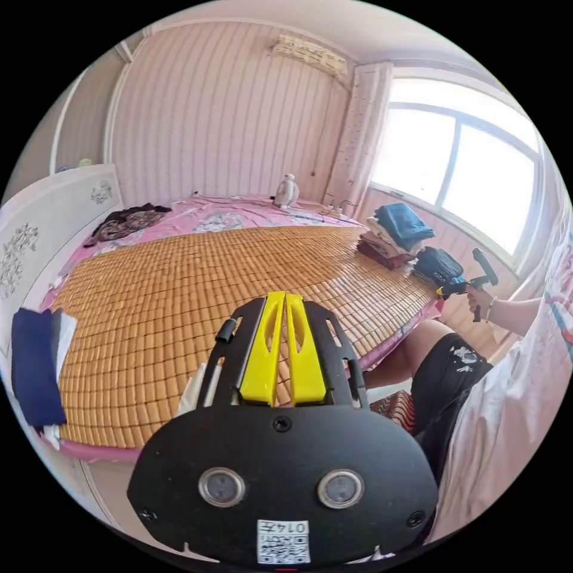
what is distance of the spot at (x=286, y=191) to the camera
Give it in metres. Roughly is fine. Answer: around 1.6 metres
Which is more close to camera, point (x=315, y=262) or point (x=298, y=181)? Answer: point (x=315, y=262)
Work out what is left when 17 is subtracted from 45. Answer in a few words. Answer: 28 is left.
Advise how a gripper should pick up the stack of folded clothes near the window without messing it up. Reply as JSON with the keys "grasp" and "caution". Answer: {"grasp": "Support the stack from underneath and lift it slowly while keeping it level", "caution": "Avoid pinching only the top item, as the layers may slide apart or unfold"}
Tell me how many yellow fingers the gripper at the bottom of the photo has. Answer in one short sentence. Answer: The gripper has two yellow fingers.
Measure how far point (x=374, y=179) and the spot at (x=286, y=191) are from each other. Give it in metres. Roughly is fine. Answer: around 1.7 metres
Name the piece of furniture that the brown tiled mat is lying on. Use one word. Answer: Bed
